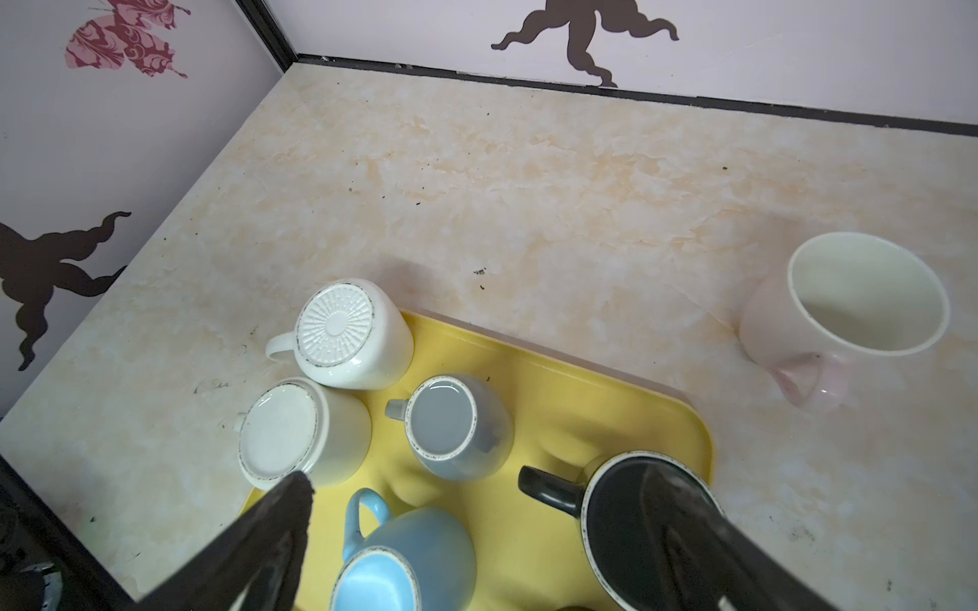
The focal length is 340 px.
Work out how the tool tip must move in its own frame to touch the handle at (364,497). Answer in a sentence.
The TCP reaches the handle at (364,497) after a tool-frame translation of 3.8 inches left, 7.4 inches down and 4.9 inches forward.

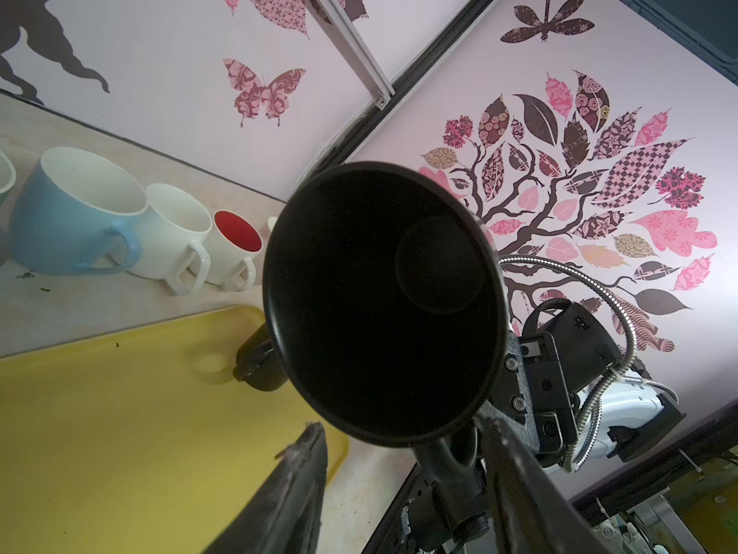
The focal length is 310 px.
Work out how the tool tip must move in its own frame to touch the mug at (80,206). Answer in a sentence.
The TCP reaches the mug at (80,206) after a tool-frame translation of 11.5 inches left, 0.2 inches up and 8.3 inches forward.

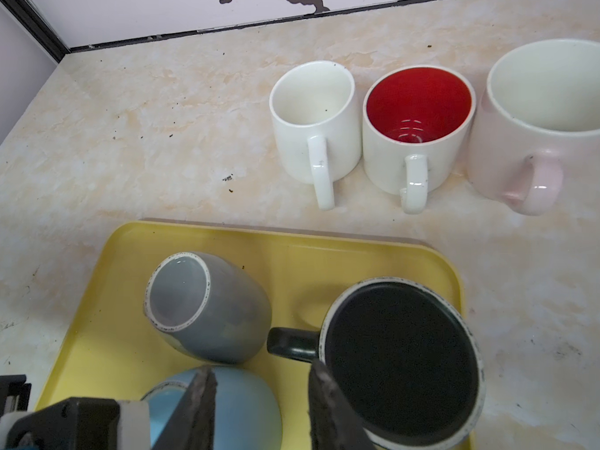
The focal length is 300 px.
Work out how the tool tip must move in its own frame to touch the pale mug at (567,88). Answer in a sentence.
The TCP reaches the pale mug at (567,88) after a tool-frame translation of 9.0 inches right, 2.6 inches up and 7.0 inches forward.

